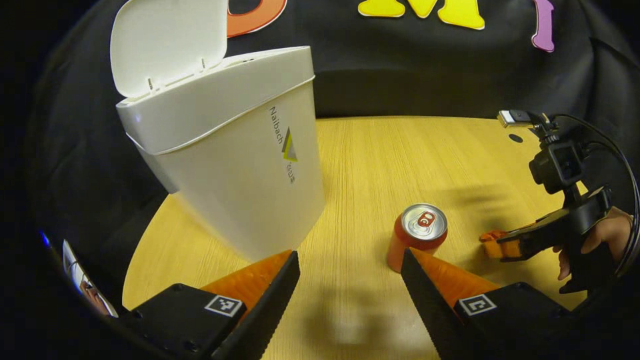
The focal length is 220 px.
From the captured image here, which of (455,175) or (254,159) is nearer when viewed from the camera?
(254,159)

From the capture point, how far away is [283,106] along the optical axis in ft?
0.621

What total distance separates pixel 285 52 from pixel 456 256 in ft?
1.173

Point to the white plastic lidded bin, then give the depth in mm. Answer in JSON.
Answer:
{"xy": [229, 143], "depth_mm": 152}

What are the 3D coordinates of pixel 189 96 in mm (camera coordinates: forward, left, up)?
(108, 86, 57)

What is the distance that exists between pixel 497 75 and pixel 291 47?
580 millimetres

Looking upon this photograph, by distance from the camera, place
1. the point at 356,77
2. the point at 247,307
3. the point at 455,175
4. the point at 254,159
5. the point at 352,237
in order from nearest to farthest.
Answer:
the point at 247,307 → the point at 254,159 → the point at 352,237 → the point at 455,175 → the point at 356,77

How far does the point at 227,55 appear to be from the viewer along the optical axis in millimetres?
418

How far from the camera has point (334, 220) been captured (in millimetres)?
343

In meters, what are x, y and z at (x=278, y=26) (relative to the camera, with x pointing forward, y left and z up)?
(0.367, 0.118, 0.397)

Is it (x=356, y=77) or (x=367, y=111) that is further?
(x=367, y=111)

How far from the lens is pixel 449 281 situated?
89 millimetres

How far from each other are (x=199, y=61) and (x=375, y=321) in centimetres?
45.8

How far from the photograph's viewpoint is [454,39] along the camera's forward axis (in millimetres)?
328

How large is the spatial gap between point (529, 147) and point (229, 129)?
0.727 metres

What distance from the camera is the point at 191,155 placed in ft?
0.440

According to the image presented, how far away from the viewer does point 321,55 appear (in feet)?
1.380

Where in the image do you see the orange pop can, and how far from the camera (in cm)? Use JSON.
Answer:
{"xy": [415, 237], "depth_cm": 18.7}

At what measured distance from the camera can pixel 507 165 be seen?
14.27 inches
